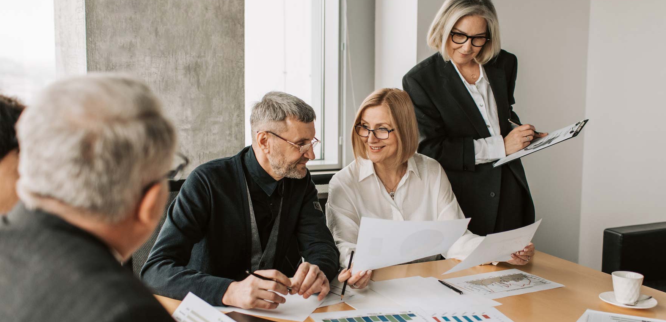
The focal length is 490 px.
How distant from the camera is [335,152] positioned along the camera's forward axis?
3170mm

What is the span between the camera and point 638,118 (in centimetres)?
317

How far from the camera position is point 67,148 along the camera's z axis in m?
0.61

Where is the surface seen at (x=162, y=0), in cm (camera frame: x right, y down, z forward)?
(-83, -78, 239)

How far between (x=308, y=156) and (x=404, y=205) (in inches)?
20.6

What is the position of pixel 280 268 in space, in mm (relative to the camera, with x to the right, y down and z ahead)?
(-198, 402, 1841)

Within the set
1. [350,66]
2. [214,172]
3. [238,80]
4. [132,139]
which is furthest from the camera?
[350,66]

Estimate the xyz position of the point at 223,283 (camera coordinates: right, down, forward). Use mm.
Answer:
(-292, 326, 1310)

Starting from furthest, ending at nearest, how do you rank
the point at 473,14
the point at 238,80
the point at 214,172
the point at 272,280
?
the point at 238,80 → the point at 473,14 → the point at 214,172 → the point at 272,280

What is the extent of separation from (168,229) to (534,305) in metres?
1.10

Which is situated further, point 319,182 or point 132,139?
point 319,182

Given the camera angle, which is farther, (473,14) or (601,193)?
(601,193)

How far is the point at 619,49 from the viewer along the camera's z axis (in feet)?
10.7

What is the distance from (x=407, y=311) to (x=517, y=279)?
0.49 m

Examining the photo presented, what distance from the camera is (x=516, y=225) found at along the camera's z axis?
236 centimetres

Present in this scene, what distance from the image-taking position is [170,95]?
244 cm

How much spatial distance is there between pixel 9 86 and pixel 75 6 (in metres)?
0.47

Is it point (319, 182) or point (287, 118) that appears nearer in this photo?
point (287, 118)

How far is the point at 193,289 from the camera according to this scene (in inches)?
51.8

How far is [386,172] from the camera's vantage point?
2.11 meters

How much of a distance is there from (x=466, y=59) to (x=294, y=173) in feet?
3.48

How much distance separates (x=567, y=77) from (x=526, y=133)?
59.6 inches

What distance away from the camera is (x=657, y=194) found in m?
3.11
